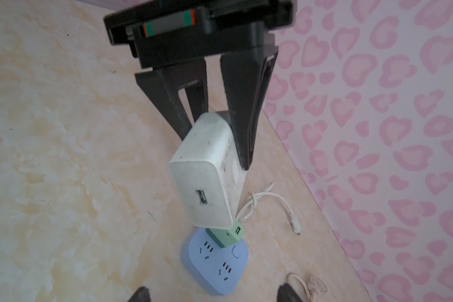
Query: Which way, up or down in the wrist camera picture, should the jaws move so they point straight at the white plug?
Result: up
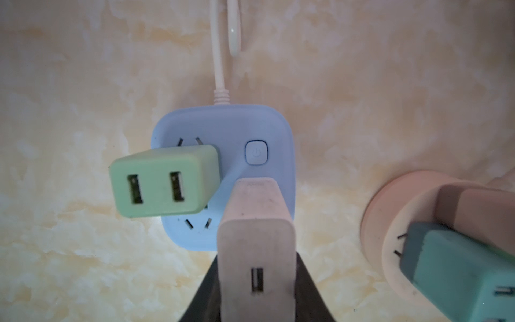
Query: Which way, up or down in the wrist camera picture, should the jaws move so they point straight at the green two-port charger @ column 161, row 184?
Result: up
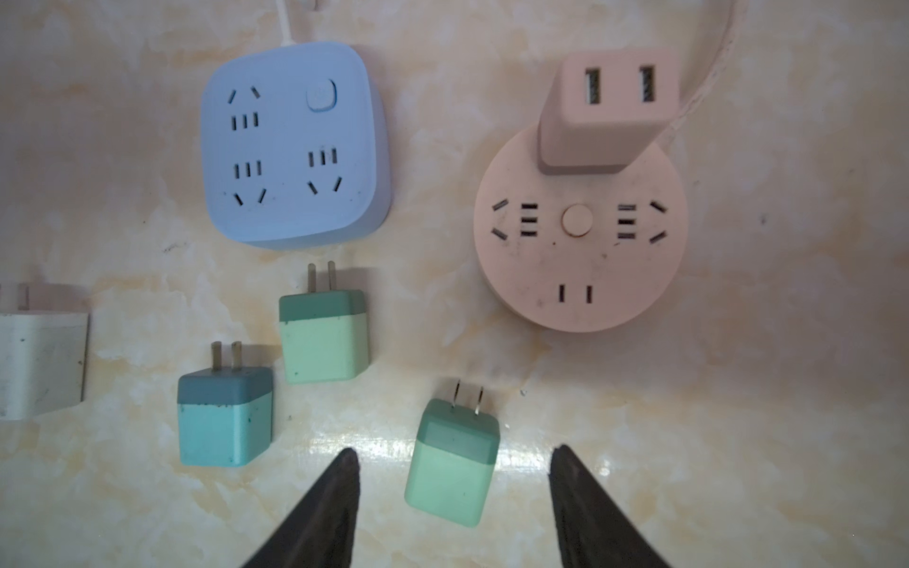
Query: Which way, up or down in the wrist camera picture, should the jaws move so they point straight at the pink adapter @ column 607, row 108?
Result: up
